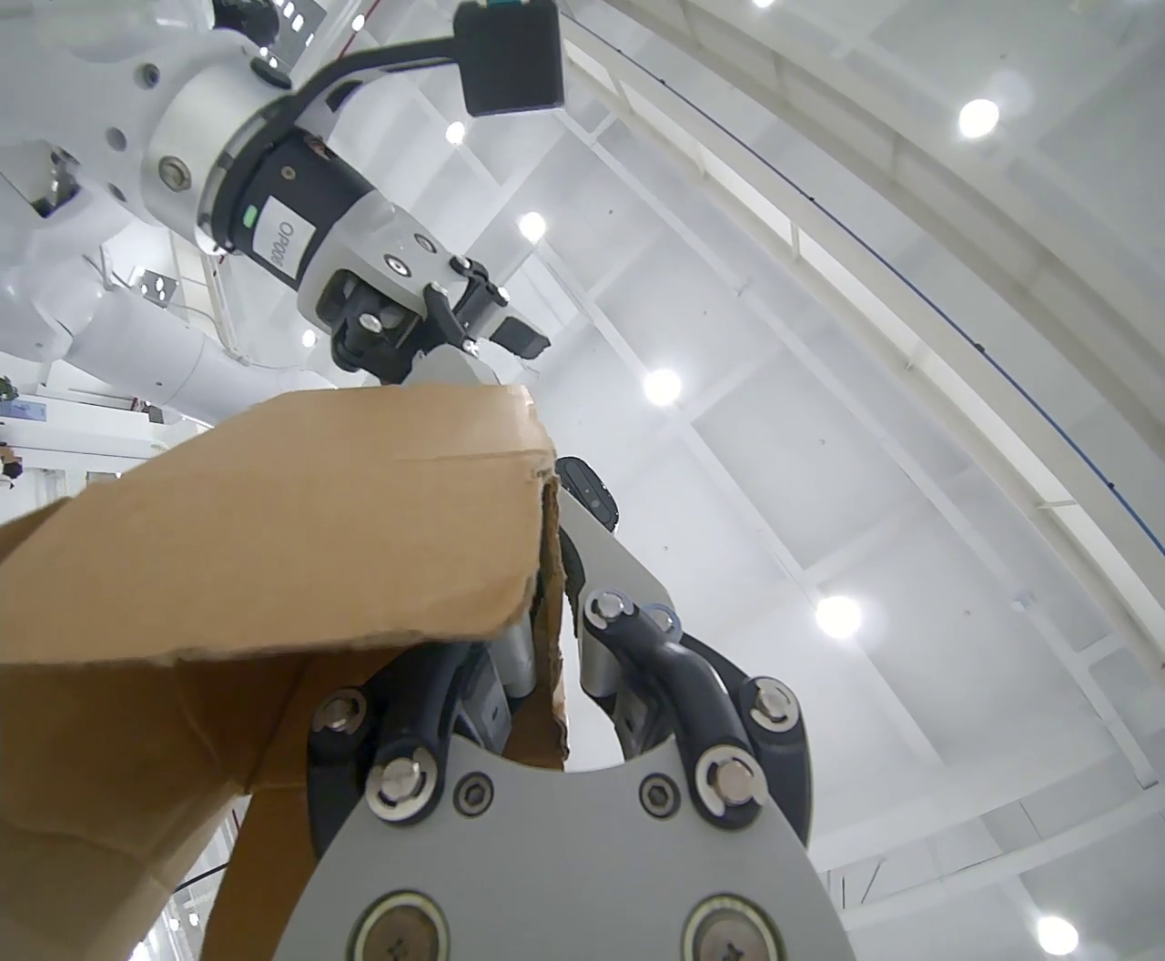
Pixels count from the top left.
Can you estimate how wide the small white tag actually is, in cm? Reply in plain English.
I'd say 1.9 centimetres.

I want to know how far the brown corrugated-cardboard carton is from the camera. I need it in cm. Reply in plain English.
Roughly 5.5 centimetres from the viewpoint.

